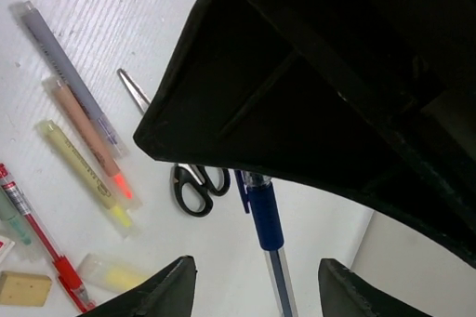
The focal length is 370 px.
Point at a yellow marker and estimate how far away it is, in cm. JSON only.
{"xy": [50, 131], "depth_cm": 25.3}
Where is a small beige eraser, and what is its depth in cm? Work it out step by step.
Position in the image: (18, 289)
Opposite edges: (21, 304), (24, 273)
Span in the image = √((24 - 21)² + (304 - 273)²) = 31 px
True span ≈ 2.3 cm
Distance from the camera = focal length · true span / span in the image = 370 · 2.3 / 31 = 27.5 cm
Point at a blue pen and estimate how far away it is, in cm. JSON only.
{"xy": [257, 192], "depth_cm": 13.7}
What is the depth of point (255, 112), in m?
0.10
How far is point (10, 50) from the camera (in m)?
0.23
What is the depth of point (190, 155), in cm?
12.5
